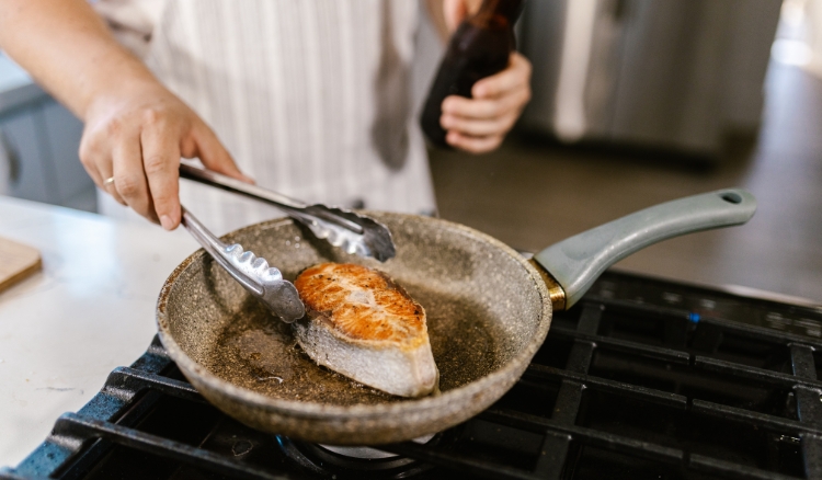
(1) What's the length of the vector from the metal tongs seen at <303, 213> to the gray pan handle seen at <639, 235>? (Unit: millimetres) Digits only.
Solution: 243
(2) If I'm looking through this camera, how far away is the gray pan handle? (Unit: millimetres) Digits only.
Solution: 614
